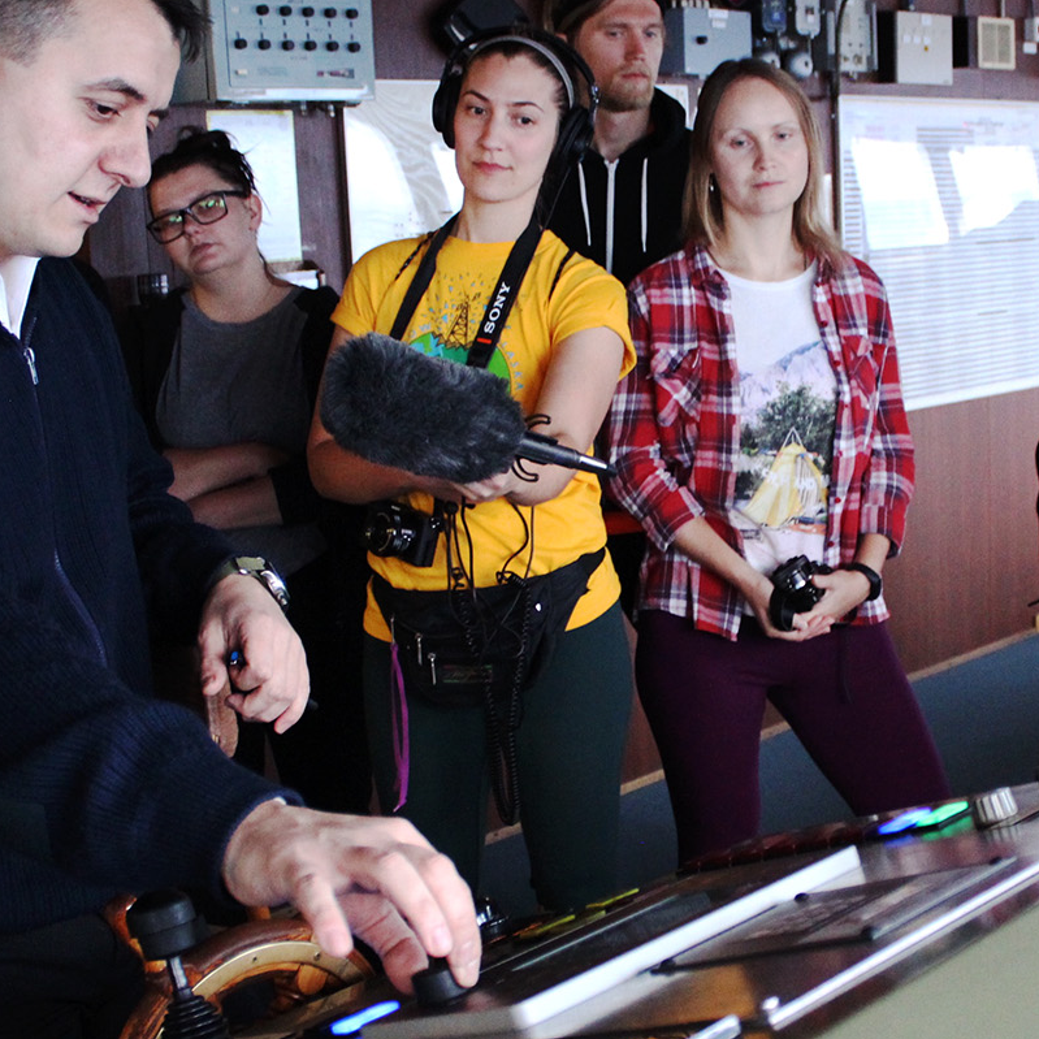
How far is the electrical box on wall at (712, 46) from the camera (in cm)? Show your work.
Endpoints: (665, 42), (752, 42)
Physical size ≈ 24.3 cm
Size in the image = 752 - 665 = 87 px
Focal length ≈ 1490 px
Depth = focal length · physical size / size in the image = 1490 · 24.3 / 87 = 416.2 cm
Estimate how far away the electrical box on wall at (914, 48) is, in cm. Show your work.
Endpoints: (878, 48), (952, 48)
Physical size ≈ 24.4 cm
Size in the image = 952 - 878 = 74 px
Depth = focal length · physical size / size in the image = 1490 · 24.4 / 74 = 491.3 cm
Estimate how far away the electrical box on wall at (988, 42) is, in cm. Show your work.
Endpoints: (952, 42), (1016, 42)
Physical size ≈ 22.5 cm
Size in the image = 1016 - 952 = 64 px
Depth = focal length · physical size / size in the image = 1490 · 22.5 / 64 = 523.8 cm
